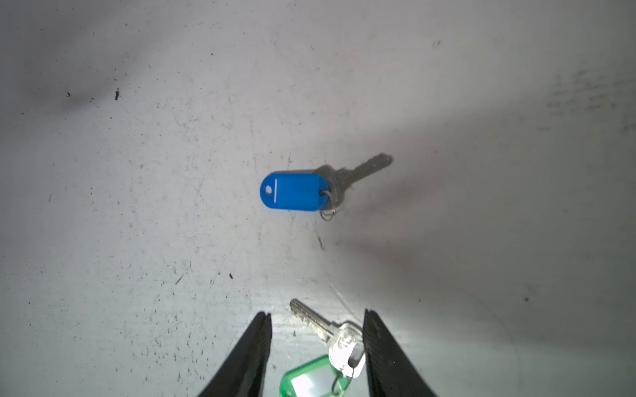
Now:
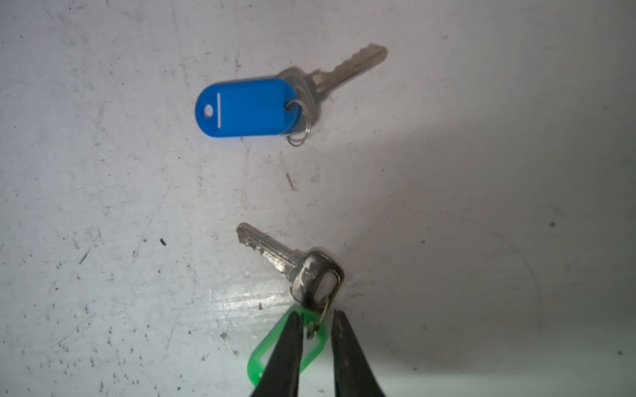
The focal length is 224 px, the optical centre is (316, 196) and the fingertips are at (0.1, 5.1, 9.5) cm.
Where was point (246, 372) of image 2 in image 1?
[279, 386]
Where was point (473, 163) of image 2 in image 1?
[459, 244]
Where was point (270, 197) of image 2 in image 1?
[306, 252]
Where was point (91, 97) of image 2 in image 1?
[196, 174]
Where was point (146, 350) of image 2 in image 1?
[212, 354]
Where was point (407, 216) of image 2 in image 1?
[407, 279]
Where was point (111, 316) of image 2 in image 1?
[191, 325]
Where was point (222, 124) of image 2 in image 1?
[277, 200]
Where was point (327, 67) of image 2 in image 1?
[349, 166]
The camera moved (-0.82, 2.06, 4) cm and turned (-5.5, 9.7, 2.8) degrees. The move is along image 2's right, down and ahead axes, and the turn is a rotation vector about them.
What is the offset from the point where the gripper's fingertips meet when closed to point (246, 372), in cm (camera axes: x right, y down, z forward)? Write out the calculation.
Match in image 1: (279, 386)
Lens distortion: small, but non-square pixels can throw off triangulation
Depth ~ 11.2 cm
Right of the camera ~ -3.5 cm
Down from the camera ~ 8.3 cm
Offset = (right, down, depth) - fingertips = (-3.5, 8.3, 11.2) - (0.1, 5.1, 9.5) = (-3.6, 3.2, 1.7) cm
Between the fingers? no
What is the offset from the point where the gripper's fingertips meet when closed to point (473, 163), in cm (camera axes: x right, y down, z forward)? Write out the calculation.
Match in image 1: (459, 244)
Lens distortion: small
Without the rotation = (459, 244) rotated by (5.5, -9.7, -2.8) degrees = (410, 213)
Disparity in x = 410 - 473 = -63 px
Pixels from centre = 410 - 316 = 94 px
Depth = (focal length * move right - pixels from centre * move ahead) / disparity = (224 * (-0.82) - 94 * 4) / (-63) = (-183.68 - 376) / (-63) = -559.68 / (-63) = 8.9 cm
Right of the camera = (x - centre x) * depth / focal length = (473 - 316) * 8.9 / 224 = 6.2 cm
Down from the camera = (y - centre y) * depth / focal length = (163 - 196) * 8.9 / 224 = -1.3 cm
Offset = (right, down, depth) - fingertips = (6.2, -1.3, 8.9) - (0.1, 5.1, 9.5) = (6.1, -6.4, -0.6) cm
Between the fingers? no
